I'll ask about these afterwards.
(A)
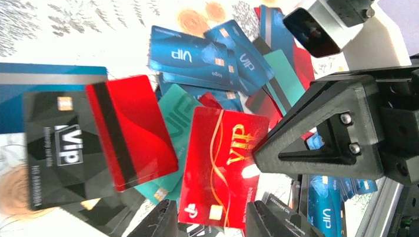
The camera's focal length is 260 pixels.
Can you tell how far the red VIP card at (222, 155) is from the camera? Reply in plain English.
I'd say 173mm.
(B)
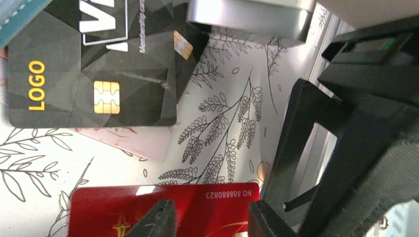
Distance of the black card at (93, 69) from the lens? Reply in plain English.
88mm.
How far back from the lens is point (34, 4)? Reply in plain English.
Its depth is about 71mm.
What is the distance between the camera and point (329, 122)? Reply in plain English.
Maybe 121mm.
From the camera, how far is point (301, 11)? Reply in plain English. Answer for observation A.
I'd say 174mm.
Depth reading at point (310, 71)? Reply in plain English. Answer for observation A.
Roughly 352mm.
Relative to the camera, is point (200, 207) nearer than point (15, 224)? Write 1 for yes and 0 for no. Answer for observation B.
0
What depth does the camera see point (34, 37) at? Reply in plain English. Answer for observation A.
I'd say 199mm.
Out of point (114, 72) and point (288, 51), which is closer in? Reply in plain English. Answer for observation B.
Going with point (114, 72).
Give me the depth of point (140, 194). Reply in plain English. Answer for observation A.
It's about 202mm away.
